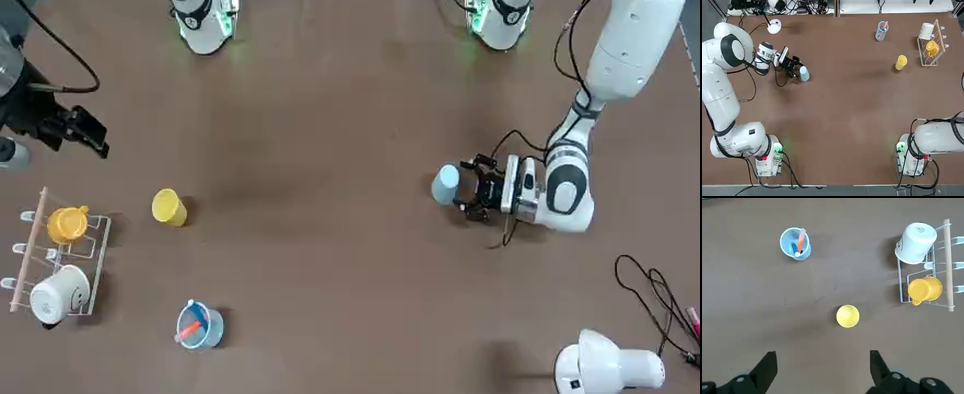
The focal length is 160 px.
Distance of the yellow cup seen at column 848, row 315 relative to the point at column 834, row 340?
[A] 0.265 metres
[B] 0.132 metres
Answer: [B]
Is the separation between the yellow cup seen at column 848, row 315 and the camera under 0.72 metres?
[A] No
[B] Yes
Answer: [B]
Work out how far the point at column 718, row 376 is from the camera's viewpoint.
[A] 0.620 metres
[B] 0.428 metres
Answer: [A]
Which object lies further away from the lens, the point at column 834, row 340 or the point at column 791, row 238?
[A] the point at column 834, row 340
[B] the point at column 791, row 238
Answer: [A]
